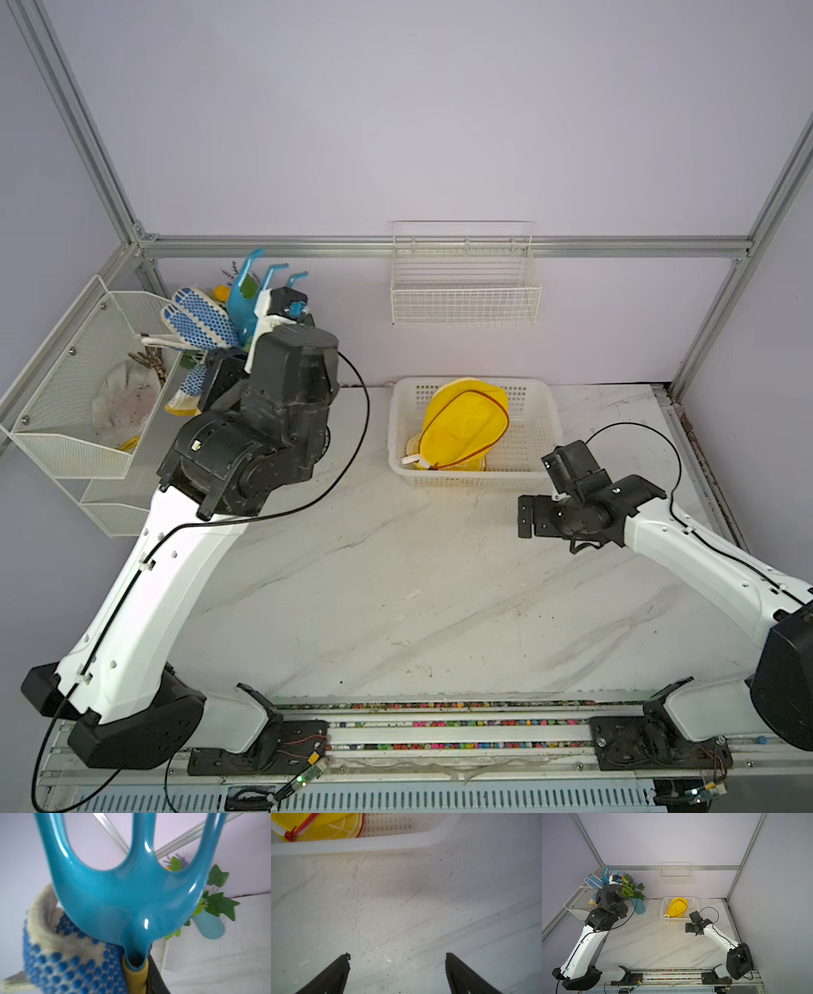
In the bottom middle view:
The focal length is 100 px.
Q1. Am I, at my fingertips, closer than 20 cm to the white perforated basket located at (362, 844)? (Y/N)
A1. Y

